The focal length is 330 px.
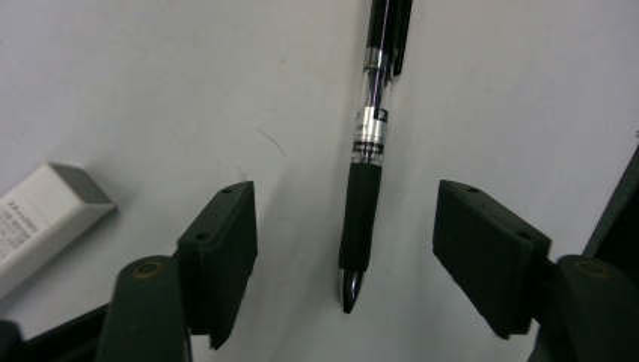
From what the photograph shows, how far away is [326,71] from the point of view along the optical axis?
5.07 inches

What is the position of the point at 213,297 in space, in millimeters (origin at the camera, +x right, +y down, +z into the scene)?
(-21, 23, 65)

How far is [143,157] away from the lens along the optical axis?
0.122 m

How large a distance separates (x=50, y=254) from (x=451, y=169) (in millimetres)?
149

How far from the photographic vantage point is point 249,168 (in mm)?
125

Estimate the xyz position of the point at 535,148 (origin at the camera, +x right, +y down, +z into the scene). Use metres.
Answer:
(0.089, -0.013, 0.133)

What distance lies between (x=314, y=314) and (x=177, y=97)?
0.321 feet

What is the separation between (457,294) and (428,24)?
0.109 meters

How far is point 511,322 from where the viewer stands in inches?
2.78

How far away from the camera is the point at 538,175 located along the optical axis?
0.133 metres

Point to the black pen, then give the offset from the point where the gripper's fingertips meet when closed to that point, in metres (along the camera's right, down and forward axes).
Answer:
[365,174], offset (0.007, -0.010, 0.005)

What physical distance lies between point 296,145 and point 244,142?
20mm

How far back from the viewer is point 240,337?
12.2cm

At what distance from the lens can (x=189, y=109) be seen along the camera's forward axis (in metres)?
0.124

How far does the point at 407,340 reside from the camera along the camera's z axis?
126 mm
